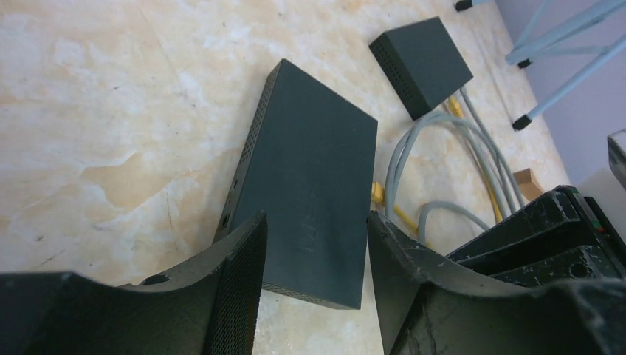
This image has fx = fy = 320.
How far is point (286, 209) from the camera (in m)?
0.198
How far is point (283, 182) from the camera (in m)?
0.202
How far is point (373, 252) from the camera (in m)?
0.131
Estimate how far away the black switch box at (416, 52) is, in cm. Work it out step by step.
Real span ≈ 9.7 cm
Edges: (401, 27), (444, 99)
Span in the image = √((444 − 401)² + (99 − 27)²) = 84 px
Depth = focal length × real span / span in the image = 320 × 9.7 / 84 = 37.0 cm
